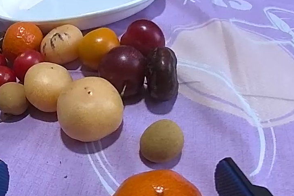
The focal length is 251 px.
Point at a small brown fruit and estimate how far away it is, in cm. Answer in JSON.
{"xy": [161, 141], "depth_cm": 14.9}
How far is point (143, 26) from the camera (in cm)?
21.7
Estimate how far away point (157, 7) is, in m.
0.32
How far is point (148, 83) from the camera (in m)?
0.18
